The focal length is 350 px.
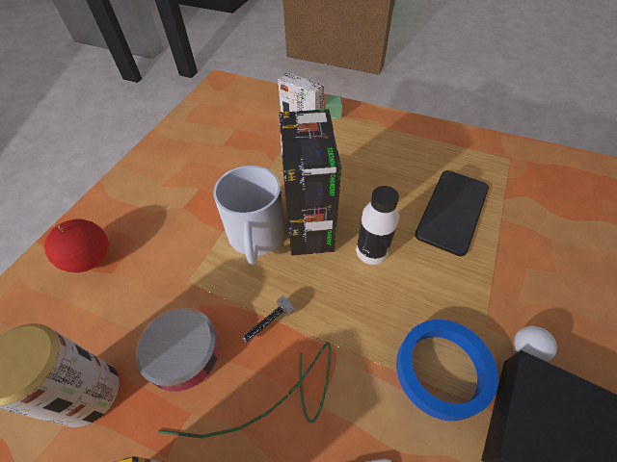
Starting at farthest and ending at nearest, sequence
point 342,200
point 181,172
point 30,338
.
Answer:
point 181,172
point 342,200
point 30,338

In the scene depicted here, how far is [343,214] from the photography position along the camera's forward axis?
0.526 m

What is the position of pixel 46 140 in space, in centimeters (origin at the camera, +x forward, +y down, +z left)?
(164.7, -42.6, 122.3)

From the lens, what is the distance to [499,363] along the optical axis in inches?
15.63

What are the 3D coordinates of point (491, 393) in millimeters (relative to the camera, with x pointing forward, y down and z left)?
(355, 164, -184)

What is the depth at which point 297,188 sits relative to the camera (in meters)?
0.376

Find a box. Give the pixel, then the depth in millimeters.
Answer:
[300,93], 618 millimeters

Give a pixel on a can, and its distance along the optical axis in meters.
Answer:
(53, 377), 0.288 meters

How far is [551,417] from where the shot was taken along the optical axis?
0.326 m

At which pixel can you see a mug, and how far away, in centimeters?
[247, 197], 50.3 centimeters

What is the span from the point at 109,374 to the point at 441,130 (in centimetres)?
62.2

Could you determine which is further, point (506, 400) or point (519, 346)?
point (519, 346)

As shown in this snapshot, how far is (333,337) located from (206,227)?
0.242 meters

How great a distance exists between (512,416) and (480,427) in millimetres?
45

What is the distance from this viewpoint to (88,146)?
161.5 cm

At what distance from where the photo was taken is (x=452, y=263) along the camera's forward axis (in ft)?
1.553

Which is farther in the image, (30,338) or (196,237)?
(196,237)

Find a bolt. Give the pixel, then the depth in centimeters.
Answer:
[270, 318], 41.5 centimeters

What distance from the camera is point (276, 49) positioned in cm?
211.9

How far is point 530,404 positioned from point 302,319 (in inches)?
9.64

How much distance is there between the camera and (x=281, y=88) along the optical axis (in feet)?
2.082
